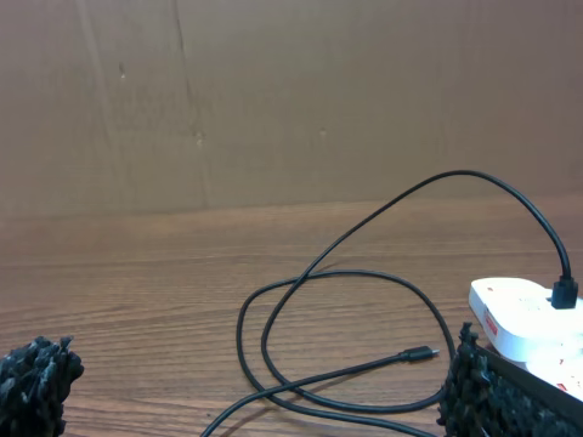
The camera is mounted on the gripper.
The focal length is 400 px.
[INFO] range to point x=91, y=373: 339 mm.
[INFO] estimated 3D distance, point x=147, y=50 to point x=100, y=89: 99 mm.
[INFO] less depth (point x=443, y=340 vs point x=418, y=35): Point x=443, y=340.
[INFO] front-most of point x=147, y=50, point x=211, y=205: Point x=147, y=50.
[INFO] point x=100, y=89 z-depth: 579 mm.
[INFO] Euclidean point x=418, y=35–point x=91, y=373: 553 mm.
